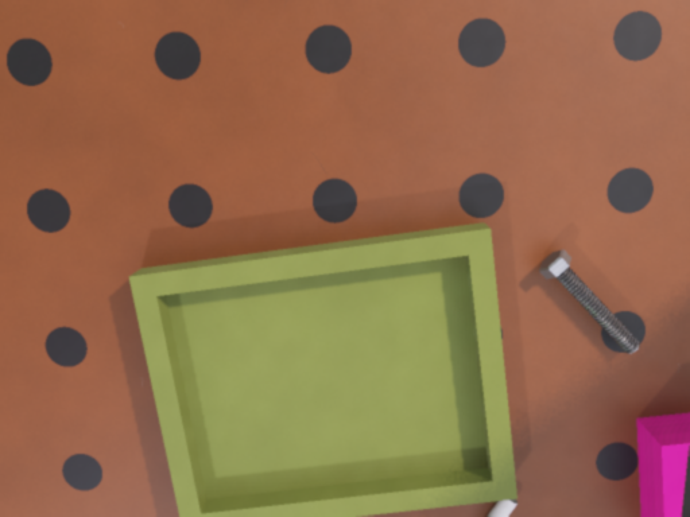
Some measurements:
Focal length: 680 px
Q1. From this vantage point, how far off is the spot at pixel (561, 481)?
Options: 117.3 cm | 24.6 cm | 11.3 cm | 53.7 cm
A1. 24.6 cm

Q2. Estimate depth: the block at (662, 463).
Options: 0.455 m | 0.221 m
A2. 0.221 m

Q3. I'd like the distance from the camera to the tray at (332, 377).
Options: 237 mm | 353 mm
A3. 237 mm

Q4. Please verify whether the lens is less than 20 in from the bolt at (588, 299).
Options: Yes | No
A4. Yes

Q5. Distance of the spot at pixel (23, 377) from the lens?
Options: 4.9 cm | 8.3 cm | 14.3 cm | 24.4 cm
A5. 24.4 cm

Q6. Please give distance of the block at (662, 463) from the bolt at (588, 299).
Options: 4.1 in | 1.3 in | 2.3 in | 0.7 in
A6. 2.3 in

